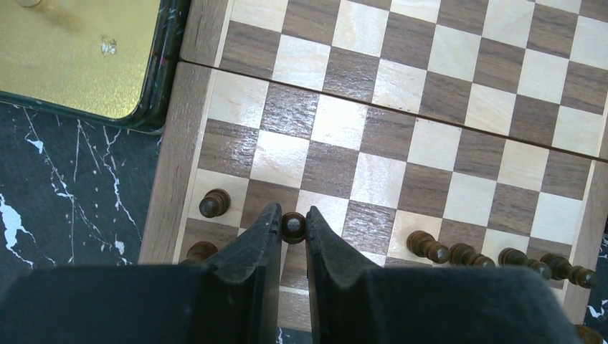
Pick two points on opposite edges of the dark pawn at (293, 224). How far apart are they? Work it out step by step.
Actual size ≈ 1.5 cm
Edge pixels: (293, 212), (293, 244)
Size in pixels = 244 - 212 = 32 px
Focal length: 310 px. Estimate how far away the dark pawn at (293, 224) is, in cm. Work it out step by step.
Depth = focal length × actual size / size in pixels = 310 × 1.5 / 32 = 14.5 cm
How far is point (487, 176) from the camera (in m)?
0.195
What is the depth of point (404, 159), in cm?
19.0
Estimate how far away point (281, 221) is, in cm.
13.3
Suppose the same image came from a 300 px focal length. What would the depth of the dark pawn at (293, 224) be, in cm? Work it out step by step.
Depth = focal length × actual size / size in pixels = 300 × 1.5 / 32 = 14.1 cm
